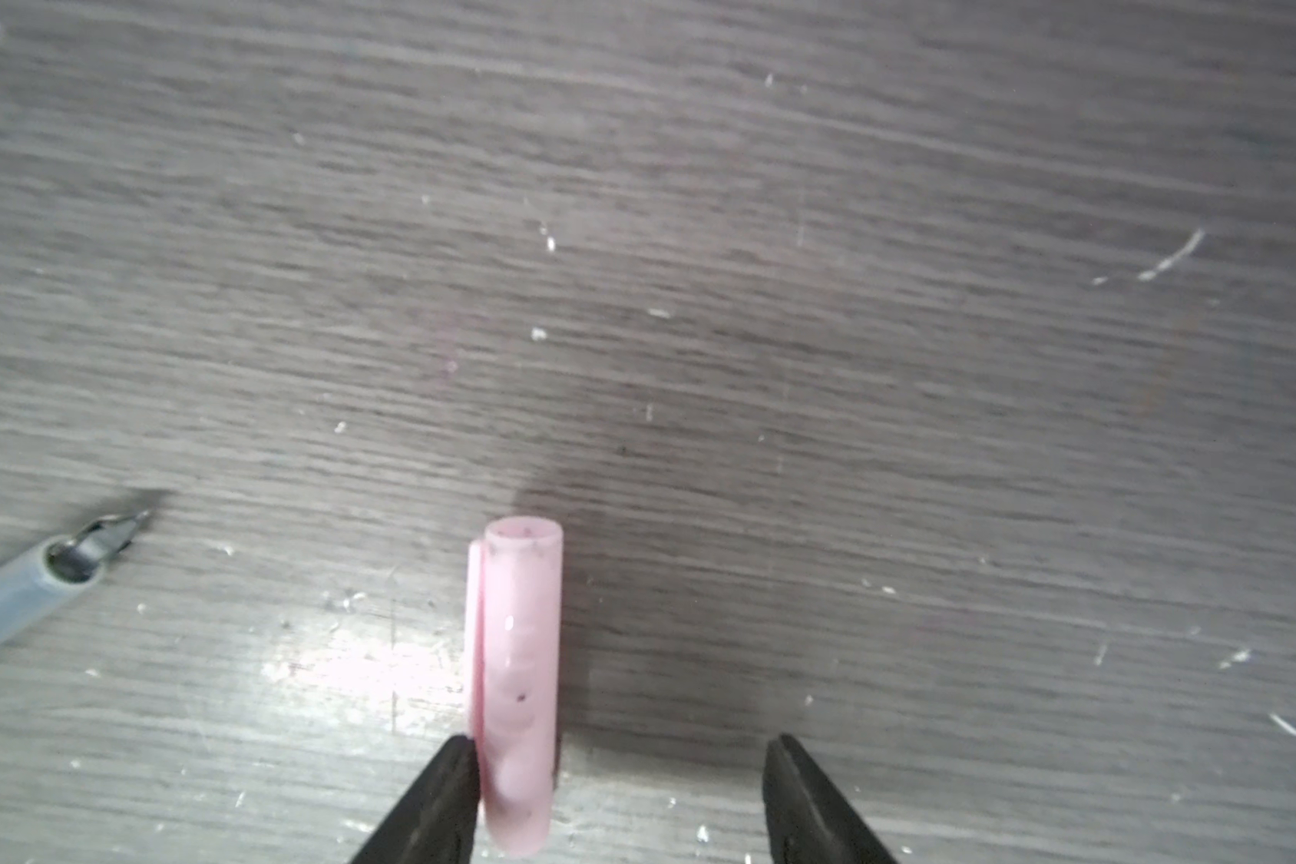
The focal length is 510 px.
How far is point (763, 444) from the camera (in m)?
0.09
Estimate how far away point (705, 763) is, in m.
0.10
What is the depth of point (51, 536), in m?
0.10
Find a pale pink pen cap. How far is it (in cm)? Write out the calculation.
Pixel: (512, 616)
Edge pixels: (466, 684), (556, 688)
Size in the image = sqrt((556 - 466)**2 + (688 - 684)**2) = 90 px
Real size ~ 1.6 cm
Depth = focal length * real size / size in the image = 510 * 1.6 / 90 = 9.1 cm
